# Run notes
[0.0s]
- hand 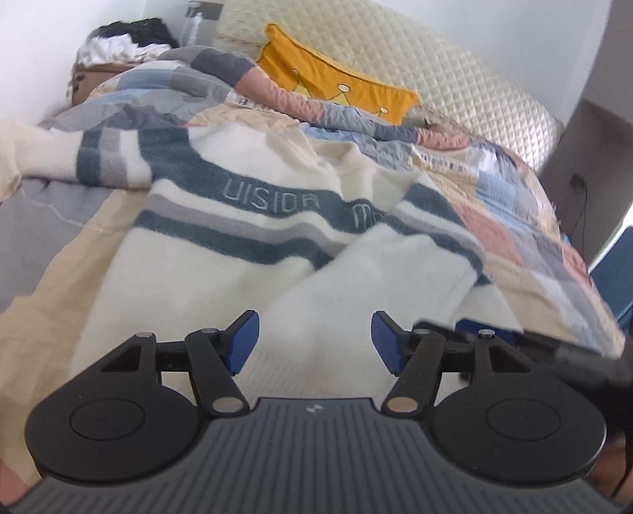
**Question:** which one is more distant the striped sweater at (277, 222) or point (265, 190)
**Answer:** point (265, 190)

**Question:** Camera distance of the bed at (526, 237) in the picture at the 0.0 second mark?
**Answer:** 747 millimeters

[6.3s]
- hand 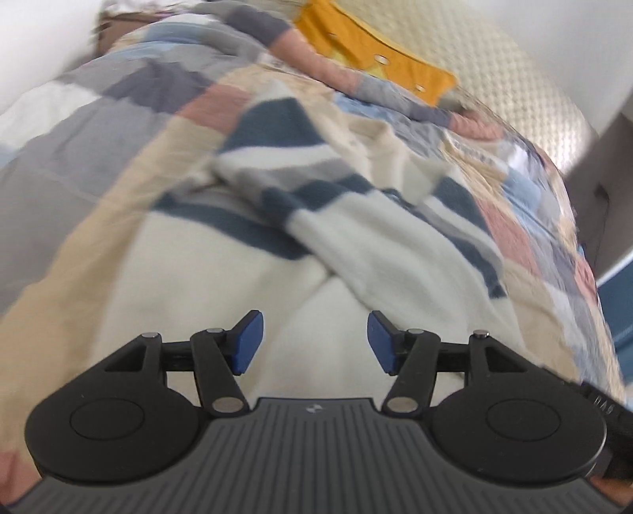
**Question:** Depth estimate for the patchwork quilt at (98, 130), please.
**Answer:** 294 millimeters

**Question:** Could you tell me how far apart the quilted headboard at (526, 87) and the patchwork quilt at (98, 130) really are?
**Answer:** 1520 millimeters

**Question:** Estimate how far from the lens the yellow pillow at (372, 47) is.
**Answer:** 878 millimeters

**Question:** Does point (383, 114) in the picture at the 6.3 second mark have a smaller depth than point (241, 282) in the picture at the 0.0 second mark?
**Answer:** no

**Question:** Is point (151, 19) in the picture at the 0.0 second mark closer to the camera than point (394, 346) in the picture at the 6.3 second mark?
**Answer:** no

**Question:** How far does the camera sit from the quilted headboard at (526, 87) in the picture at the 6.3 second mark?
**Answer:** 947 millimeters

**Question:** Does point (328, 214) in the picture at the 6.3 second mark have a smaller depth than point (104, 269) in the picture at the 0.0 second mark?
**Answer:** no

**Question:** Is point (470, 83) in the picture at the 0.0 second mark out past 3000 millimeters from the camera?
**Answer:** no

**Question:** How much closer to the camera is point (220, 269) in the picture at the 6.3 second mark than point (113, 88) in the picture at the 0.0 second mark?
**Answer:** 365 millimeters

